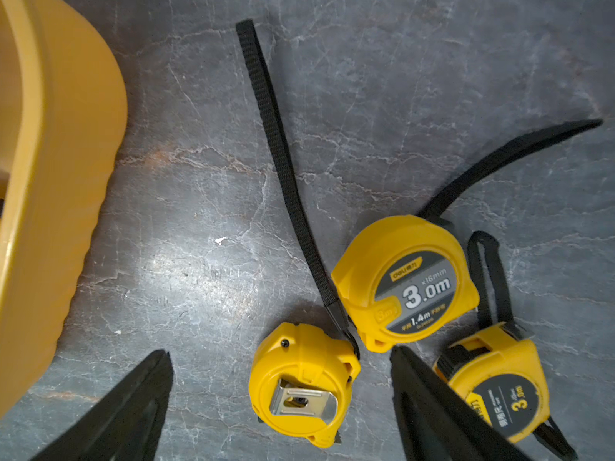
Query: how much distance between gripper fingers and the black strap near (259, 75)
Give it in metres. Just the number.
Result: 0.119
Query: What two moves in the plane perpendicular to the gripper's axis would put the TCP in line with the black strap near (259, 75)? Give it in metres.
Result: left: 0.010, up: 0.091
